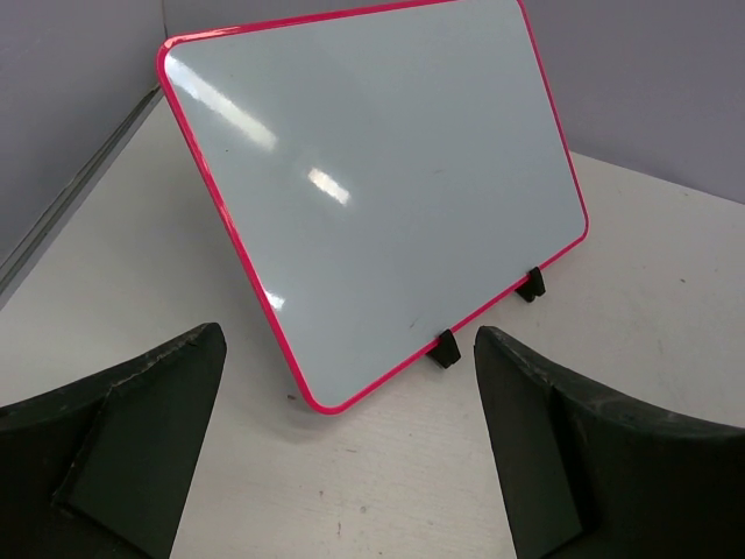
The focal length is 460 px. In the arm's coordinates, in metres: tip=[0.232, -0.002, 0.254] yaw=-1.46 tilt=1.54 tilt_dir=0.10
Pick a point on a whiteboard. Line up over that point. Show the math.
Whiteboard: pixel (378, 148)
Spot straight below the gripper: (276, 500)
Error right in the picture ~ 0.044 m
Error up in the picture ~ 0.257 m
Picture right, in the arm's axes = (cos(yaw), sin(yaw)) = (cos(-1.46), sin(-1.46)) = (0.111, -0.994)
Picture up, in the arm's axes = (-sin(yaw), cos(yaw)) = (0.994, 0.111)
Move = error right * picture right + error up * picture up = 0.044 * (0.111, -0.994) + 0.257 * (0.994, 0.111) = (0.260, -0.015) m
Goal = tip + move = (0.232, -0.002) + (0.260, -0.015) = (0.492, -0.017) m
Distance to move = sqrt(0.260**2 + (-0.015)**2) = 0.260 m
Already lined up (within 0.02 m)? 0.260 >= 0.02, so no
